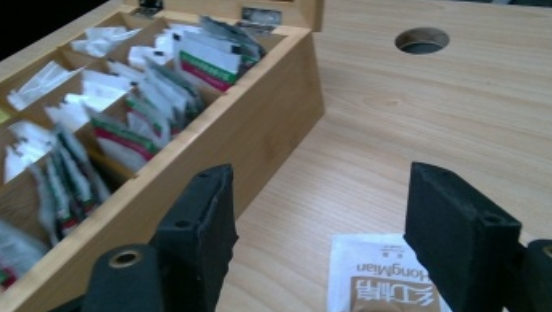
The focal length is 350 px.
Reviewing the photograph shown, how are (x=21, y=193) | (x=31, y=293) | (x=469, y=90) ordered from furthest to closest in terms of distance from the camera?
(x=469, y=90)
(x=21, y=193)
(x=31, y=293)

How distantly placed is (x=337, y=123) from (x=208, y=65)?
4.42 inches

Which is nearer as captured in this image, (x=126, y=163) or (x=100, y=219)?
(x=100, y=219)

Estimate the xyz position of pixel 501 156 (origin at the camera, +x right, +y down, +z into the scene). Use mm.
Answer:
(149, 1, 223)

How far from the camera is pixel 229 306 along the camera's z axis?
19.6cm

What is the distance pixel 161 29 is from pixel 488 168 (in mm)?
282

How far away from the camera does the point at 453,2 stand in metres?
0.369

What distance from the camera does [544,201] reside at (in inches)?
7.70

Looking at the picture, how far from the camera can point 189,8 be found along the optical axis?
0.308 m

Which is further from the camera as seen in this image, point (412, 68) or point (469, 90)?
point (412, 68)

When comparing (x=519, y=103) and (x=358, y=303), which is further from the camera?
(x=519, y=103)

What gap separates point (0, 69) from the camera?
506 millimetres

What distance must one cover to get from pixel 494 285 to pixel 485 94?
0.242 metres

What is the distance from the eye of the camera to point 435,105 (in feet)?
0.882

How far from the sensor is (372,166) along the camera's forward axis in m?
0.242

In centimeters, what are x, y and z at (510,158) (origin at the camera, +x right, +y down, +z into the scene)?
(15.4, 0.2, 22.1)

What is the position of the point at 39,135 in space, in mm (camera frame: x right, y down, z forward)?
(-152, -13, 231)

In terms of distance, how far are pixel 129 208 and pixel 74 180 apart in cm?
2.8

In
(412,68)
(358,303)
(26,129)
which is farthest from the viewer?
(412,68)

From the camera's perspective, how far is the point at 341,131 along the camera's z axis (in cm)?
27.2

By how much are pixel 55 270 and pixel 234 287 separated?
0.092 meters

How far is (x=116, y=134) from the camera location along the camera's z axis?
0.659ft

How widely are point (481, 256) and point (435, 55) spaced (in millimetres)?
289
